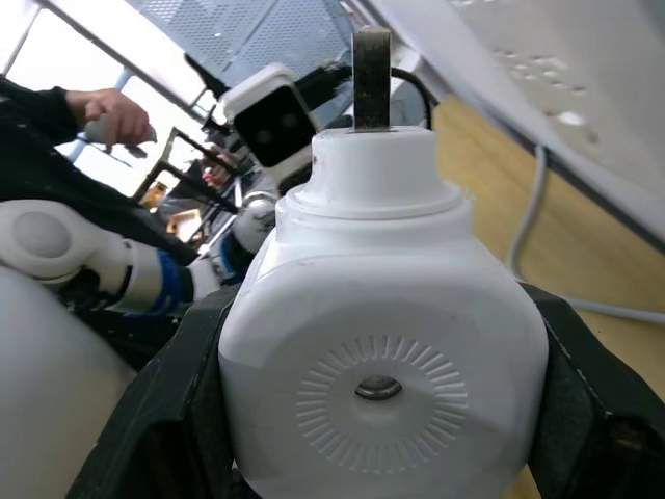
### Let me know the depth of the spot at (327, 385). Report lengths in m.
0.069 meters

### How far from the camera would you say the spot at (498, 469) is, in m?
0.073 meters

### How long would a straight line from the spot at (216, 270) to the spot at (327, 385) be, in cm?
35.5 centimeters

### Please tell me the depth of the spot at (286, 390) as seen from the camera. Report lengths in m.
0.068 meters

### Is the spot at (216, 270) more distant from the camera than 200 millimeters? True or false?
true

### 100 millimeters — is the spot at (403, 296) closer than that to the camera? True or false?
true

